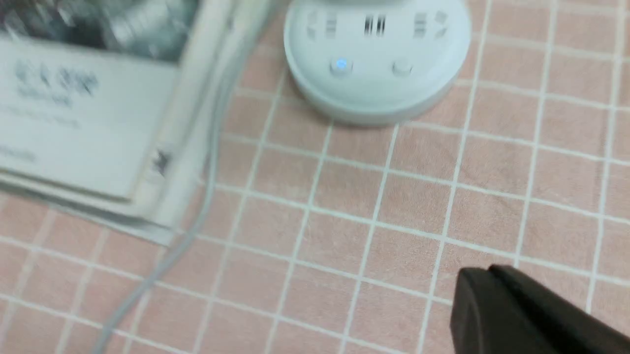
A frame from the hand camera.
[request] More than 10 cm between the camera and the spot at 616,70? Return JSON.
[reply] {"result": true}
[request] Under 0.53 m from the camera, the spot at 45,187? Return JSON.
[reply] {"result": true}
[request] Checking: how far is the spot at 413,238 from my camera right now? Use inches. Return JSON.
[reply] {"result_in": 12.1}
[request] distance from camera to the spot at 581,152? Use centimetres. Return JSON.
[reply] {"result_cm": 30.9}
